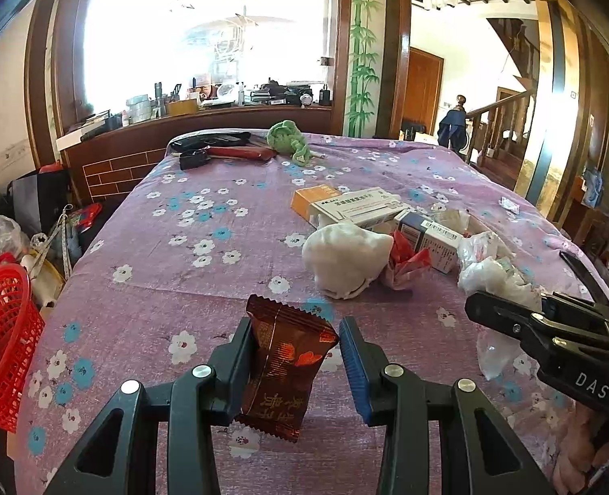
Locate the brown wrapper with one point. -> 286,374
How far from the camera would you say pixel 378,354 is? -> 3.4 inches
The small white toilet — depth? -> Not in frame
What's the extra depth of pixel 424,290 beyond pixel 222,354? -> 4.9 inches
